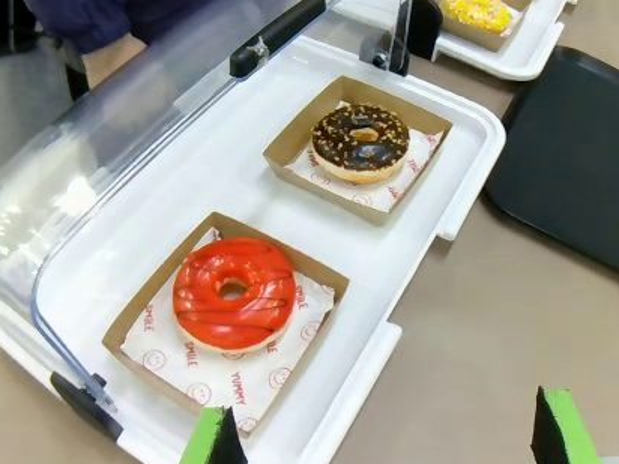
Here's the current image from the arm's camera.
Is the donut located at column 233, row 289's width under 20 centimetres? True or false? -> true
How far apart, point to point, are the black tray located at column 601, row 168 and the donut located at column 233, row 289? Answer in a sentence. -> The direct distance between the black tray located at column 601, row 168 and the donut located at column 233, row 289 works out to 419 millimetres.
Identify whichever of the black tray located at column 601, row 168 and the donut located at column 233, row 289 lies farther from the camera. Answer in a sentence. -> In this photo, of the black tray located at column 601, row 168 and the donut located at column 233, row 289, the more distant one is the black tray.
